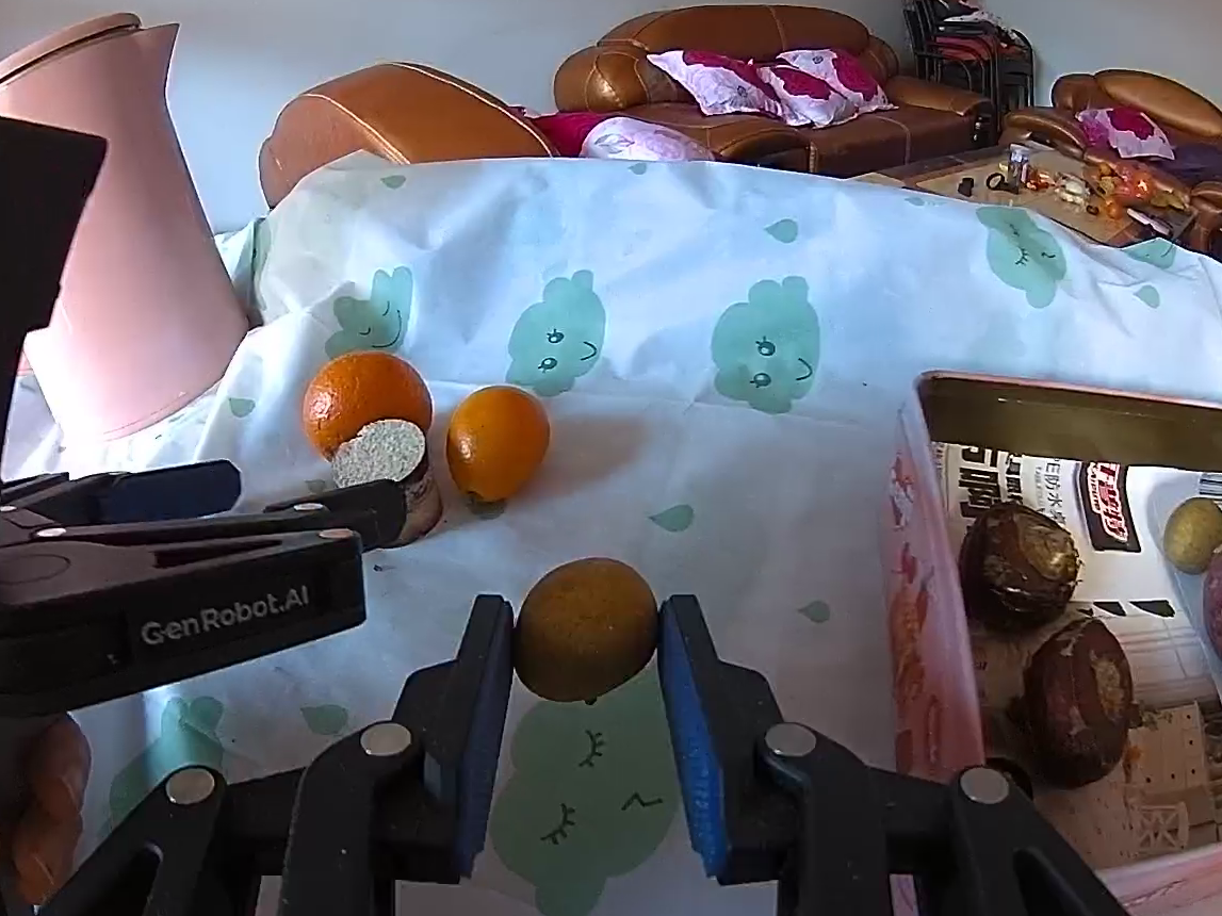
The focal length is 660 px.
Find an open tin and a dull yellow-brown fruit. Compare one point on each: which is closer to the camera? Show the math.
Open tin: pixel (1106, 411), depth ≈ 16.5 cm
Dull yellow-brown fruit: pixel (586, 642), depth ≈ 10.8 cm
Comparison: 10.8 < 16.5
Answer: dull yellow-brown fruit
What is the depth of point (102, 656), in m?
0.08
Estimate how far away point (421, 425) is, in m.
0.23
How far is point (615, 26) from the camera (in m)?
2.39
